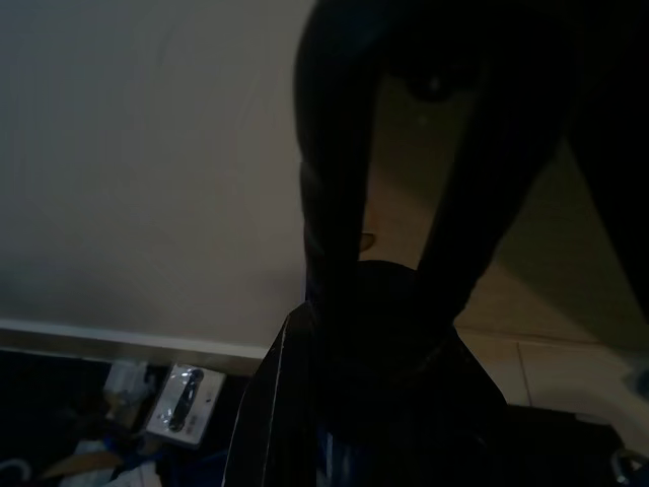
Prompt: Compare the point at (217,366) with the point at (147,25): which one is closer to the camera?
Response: point at (147,25)

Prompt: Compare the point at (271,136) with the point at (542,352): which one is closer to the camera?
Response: point at (271,136)

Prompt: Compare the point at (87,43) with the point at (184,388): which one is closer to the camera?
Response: point at (87,43)

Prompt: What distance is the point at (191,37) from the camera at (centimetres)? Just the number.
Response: 27.2

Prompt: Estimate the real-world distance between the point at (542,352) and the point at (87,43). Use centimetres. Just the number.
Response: 87.9

